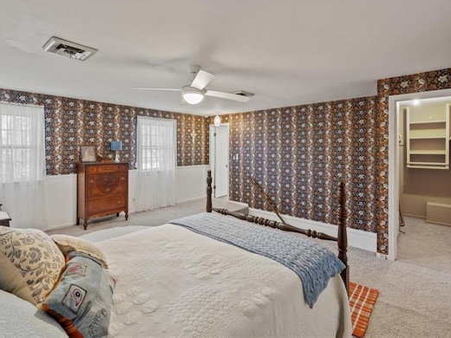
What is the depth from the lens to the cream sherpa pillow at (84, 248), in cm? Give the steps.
Edges: (50, 236), (108, 267)
Physical size across the line of sight: about 39.4 cm
Apparent size = sqrt((108 - 50)^2 + (267 - 236)^2) = 66 px
Focal length: about 250 px
Depth = focal length * physical size / apparent size = 250 * 39.4 / 66 = 149.2 cm
